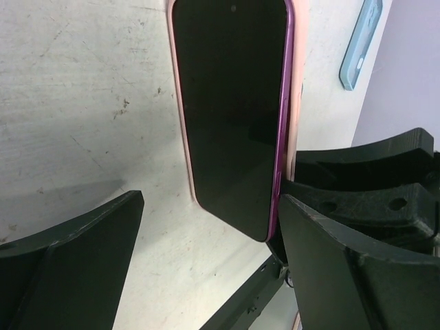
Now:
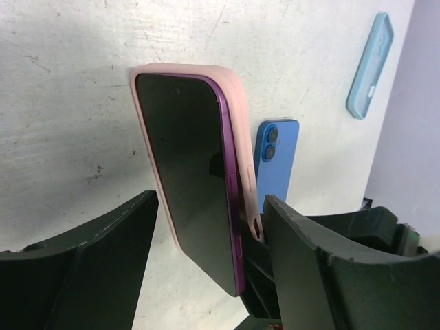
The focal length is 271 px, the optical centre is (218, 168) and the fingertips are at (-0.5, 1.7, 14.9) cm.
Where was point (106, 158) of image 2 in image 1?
[133, 92]
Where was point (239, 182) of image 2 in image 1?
[288, 111]
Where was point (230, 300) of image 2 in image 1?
[232, 264]
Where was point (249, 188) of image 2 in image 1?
[295, 121]
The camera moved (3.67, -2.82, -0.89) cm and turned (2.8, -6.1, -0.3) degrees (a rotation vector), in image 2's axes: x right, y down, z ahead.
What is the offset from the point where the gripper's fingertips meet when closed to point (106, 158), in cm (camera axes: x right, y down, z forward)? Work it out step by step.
Same point in image 1: (133, 92)
Lens distortion: small
With the camera's turn undone = (133, 92) rotated by (-2.8, 6.1, 0.3) degrees = (165, 108)
Disparity in x = 165 - 106 = 59 px
Pixels from centre = 165 - 218 = -53 px
Depth = (focal length · move right - pixels from centre · move ahead) / disparity = (271 · 3.67 - (-53) · (-0.89)) / 59 = (994.57 - 47.17) / 59 = 947.4 / 59 = 16.1 cm
Right of the camera = (x - centre x) · depth / focal length = (106 - 218) · 16.1 / 271 = -6.7 cm
Down from the camera = (y - centre y) · depth / focal length = (158 - 168) · 16.1 / 271 = -0.6 cm
Offset = (right, down, depth) - fingertips = (-6.7, -0.6, 16.1) - (-0.5, 1.7, 14.9) = (-6.2, -2.3, 1.2) cm
If I closed now, would that point be between the fingertips? no
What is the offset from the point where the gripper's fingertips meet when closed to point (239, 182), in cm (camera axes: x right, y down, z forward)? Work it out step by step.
Same point in image 1: (288, 111)
Lens distortion: small
With the camera's turn undone = (288, 111) rotated by (-2.8, 6.1, 0.3) degrees = (319, 123)
Disparity in x = 319 - 239 = 80 px
Pixels from centre = 319 - 218 = 101 px
Depth = (focal length · move right - pixels from centre · move ahead) / disparity = (271 · 3.67 - 101 · (-0.89)) / 80 = (994.57 - (-89.89)) / 80 = 1084.46 / 80 = 13.6 cm
Right of the camera = (x - centre x) · depth / focal length = (239 - 218) · 13.6 / 271 = 1.1 cm
Down from the camera = (y - centre y) · depth / focal length = (182 - 168) · 13.6 / 271 = 0.7 cm
Offset = (right, down, depth) - fingertips = (1.1, 0.7, 13.6) - (-0.5, 1.7, 14.9) = (1.6, -1.0, -1.3) cm
If I closed now, would that point be between the fingertips? maybe
